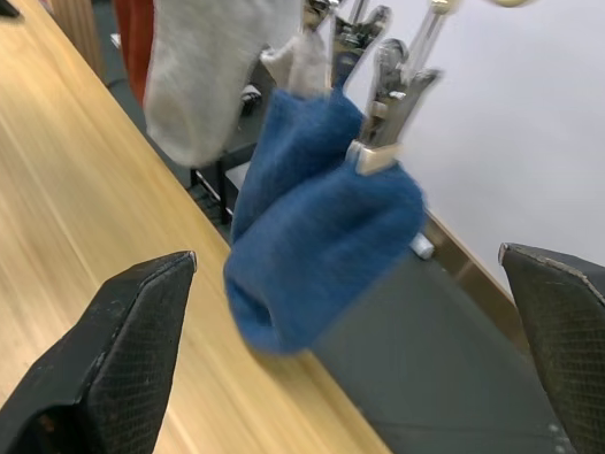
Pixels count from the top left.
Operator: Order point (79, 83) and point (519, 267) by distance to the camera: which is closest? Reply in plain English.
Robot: Going with point (519, 267).
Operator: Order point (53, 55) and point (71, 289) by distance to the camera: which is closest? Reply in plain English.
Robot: Going with point (71, 289).
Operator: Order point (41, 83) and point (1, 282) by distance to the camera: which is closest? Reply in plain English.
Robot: Going with point (1, 282).
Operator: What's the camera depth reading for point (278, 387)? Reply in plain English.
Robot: I'd estimate 30.4 centimetres.
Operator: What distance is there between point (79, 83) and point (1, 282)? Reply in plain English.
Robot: approx 23.9 centimetres
